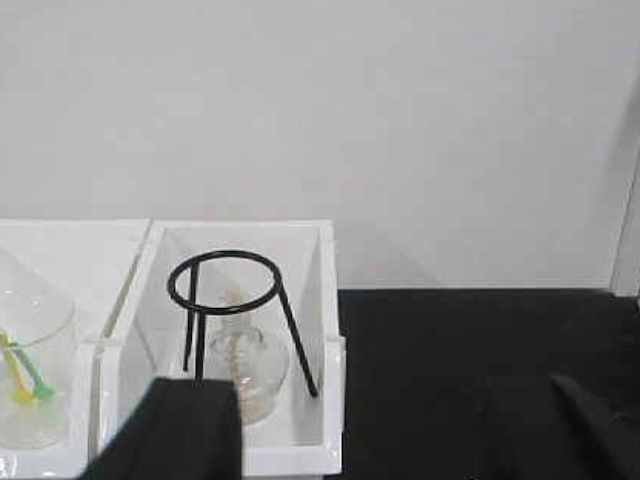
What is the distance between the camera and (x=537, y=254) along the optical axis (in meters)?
0.758

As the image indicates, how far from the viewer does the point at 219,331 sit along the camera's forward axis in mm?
547

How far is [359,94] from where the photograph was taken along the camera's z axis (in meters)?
0.676

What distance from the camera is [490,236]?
0.747 metres

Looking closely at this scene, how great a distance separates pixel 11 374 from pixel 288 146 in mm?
298

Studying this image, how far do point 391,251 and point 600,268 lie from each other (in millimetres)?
216

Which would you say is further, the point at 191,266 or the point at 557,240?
the point at 557,240

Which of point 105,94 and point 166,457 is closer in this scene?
point 166,457

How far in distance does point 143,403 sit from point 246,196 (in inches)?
24.61

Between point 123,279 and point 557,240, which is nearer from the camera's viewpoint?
point 123,279

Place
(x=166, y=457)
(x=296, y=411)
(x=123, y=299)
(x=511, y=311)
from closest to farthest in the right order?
1. (x=166, y=457)
2. (x=123, y=299)
3. (x=296, y=411)
4. (x=511, y=311)

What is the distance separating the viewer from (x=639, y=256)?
29.21 inches

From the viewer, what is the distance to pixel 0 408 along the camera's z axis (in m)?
0.584

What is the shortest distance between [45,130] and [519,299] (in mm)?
476

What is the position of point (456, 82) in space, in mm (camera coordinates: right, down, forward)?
(121, -141, 670)

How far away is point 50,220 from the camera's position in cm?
67.3

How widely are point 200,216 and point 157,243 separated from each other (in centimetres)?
10.9

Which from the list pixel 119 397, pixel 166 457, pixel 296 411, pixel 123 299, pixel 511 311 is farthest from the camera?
pixel 511 311

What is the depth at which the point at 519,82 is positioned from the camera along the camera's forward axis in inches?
26.38

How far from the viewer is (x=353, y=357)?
0.678 m

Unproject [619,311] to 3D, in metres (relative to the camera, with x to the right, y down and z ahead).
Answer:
(0.295, 0.071, 0.738)

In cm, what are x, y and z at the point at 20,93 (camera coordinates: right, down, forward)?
(-25.8, -12.8, 67.8)

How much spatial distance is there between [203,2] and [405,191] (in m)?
0.248
